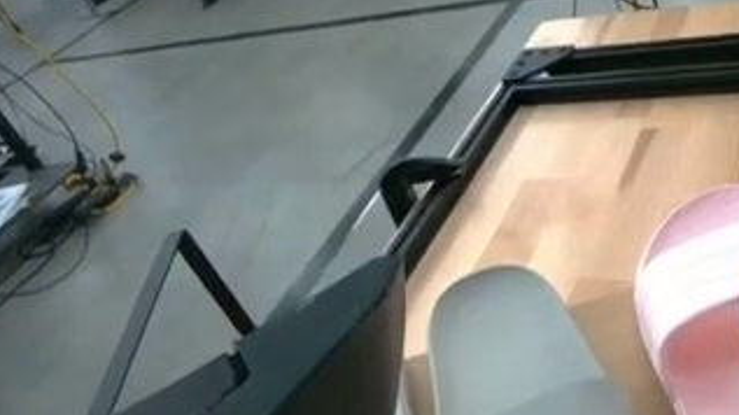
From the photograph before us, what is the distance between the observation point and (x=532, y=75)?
29.27 inches

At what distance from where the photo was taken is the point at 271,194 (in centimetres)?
261.8

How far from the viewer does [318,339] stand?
3.19 inches

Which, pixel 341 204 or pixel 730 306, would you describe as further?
pixel 341 204

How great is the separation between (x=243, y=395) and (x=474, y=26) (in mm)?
3094

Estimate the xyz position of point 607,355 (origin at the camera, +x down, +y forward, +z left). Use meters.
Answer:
(0.082, 0.407, -0.131)

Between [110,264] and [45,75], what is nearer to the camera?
[110,264]

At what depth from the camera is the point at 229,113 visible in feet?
10.819

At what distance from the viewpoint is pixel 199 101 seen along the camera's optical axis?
3.557 metres

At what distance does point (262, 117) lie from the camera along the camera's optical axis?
3151 mm

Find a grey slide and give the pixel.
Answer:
[502, 409]

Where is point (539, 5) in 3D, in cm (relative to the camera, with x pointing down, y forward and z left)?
(-81.9, 296.0, -68.8)

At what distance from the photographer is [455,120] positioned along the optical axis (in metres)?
2.517

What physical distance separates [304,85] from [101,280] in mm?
1136

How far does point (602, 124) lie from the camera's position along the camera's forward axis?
659 millimetres

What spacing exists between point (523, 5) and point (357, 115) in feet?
2.804

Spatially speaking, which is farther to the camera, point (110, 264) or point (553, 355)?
point (110, 264)

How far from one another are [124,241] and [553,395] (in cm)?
260.7
